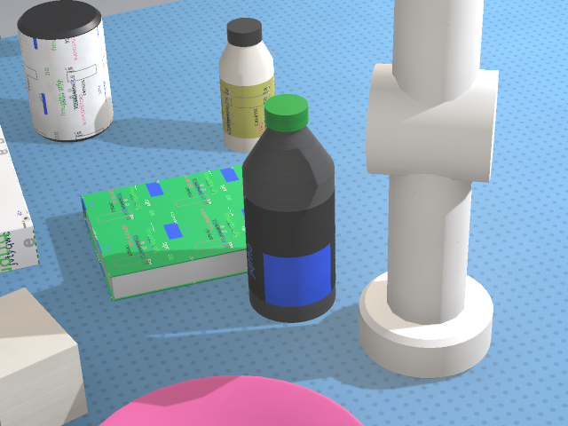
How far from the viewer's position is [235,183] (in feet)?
3.514

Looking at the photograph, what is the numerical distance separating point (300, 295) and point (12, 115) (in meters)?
0.416

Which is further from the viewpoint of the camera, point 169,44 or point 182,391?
point 169,44

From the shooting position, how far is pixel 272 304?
95.0 centimetres

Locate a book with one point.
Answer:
[169,232]

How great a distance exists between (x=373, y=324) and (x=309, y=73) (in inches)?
17.15

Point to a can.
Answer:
(66, 70)

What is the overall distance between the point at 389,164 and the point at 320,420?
0.567 ft

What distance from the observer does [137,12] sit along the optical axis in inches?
55.18

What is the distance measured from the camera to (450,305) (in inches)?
35.00

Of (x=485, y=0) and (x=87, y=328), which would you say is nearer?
(x=87, y=328)

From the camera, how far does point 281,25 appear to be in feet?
4.481

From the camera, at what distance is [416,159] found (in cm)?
81.2

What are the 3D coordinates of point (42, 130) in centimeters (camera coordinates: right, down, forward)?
(-21.9, -7.5, 117.6)

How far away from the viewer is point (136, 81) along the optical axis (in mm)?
1273

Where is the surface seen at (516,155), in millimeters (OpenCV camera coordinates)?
(204, -50, 1138)

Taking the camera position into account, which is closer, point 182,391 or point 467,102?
point 467,102

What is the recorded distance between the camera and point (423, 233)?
0.851 meters

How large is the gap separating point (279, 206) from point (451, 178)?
0.430 ft
